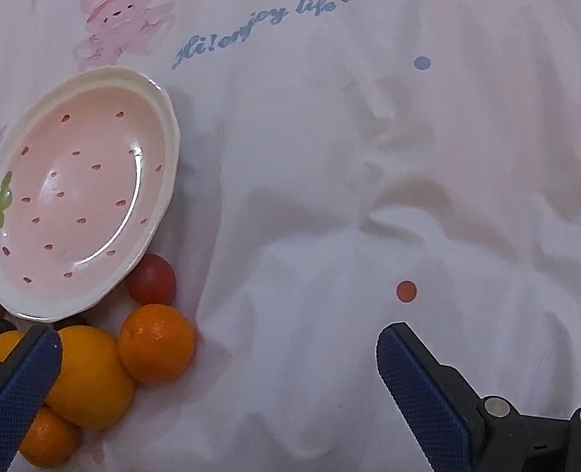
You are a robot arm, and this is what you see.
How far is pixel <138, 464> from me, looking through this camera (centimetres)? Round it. 17 centimetres
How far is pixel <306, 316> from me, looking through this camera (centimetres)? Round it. 19 centimetres
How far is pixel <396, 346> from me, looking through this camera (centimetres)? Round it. 11 centimetres
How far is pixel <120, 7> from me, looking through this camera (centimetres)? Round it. 30 centimetres
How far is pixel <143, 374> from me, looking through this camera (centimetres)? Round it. 18 centimetres
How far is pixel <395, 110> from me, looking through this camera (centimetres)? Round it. 21 centimetres
